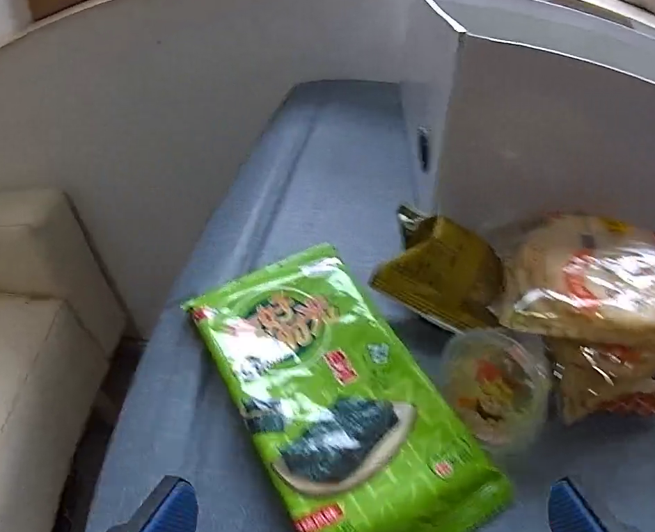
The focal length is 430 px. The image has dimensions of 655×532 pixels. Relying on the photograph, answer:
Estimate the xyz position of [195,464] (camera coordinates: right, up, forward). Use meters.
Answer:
(-0.054, -0.075, 0.149)

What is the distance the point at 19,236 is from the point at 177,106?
31.5 centimetres

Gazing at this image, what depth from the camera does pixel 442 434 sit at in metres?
0.139

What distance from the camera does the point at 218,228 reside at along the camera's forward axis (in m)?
0.251

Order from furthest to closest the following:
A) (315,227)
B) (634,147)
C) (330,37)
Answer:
(330,37) > (315,227) > (634,147)

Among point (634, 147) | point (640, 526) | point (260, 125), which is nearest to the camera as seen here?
point (640, 526)

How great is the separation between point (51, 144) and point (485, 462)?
0.652 m

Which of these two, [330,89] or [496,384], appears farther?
[330,89]

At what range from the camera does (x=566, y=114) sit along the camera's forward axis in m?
0.154

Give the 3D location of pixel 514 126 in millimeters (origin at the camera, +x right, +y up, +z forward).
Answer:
(75, 62, 163)

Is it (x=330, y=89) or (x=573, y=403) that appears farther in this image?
(x=330, y=89)

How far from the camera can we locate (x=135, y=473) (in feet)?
0.483

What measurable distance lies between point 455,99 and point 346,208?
4.28 inches

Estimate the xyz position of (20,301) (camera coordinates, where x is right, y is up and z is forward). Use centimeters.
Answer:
(-52.7, -2.7, 59.5)

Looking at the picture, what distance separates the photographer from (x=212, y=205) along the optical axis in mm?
563

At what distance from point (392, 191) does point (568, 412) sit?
6.69 inches

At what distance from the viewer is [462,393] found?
14.7cm

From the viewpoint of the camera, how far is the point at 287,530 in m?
0.130

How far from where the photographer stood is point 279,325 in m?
0.175

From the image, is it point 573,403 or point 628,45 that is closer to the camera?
point 573,403

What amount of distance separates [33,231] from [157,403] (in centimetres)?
51.8

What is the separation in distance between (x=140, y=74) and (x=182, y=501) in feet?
1.583

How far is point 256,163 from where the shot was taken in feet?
0.988
